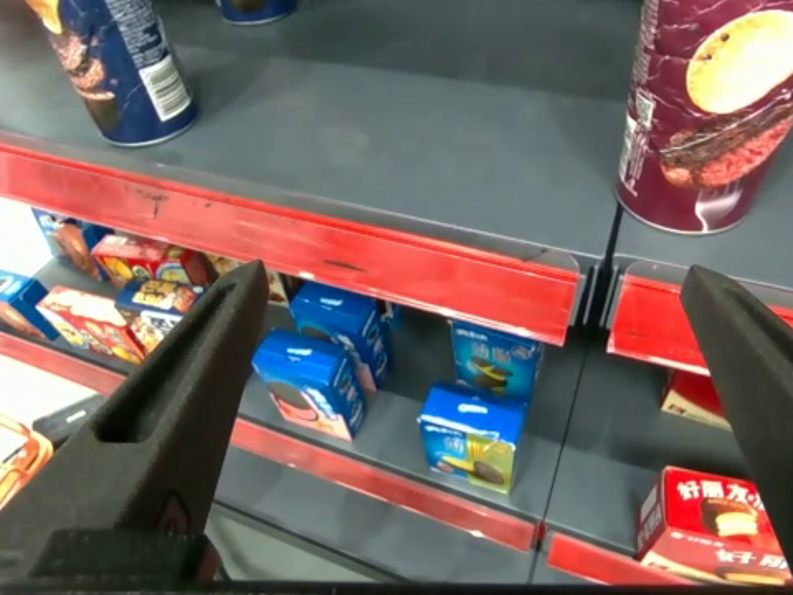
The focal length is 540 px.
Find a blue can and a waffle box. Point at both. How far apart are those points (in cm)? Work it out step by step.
Blue can: at (106, 32), depth ~ 30.3 cm
Waffle box: at (0, 295), depth ~ 70.8 cm
Gap across the image ~ 42.2 cm
Depth gap = 70.8 - 30.3 = 40.5 cm
Total distance = sqrt(gap across the image**2 + depth gap**2) = sqrt(42.2**2 + 40.5**2) = 58.5 cm
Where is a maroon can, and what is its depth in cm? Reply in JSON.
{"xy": [734, 55], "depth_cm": 19.6}
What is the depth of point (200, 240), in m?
0.338
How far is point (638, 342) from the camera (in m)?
0.257
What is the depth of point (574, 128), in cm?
32.8
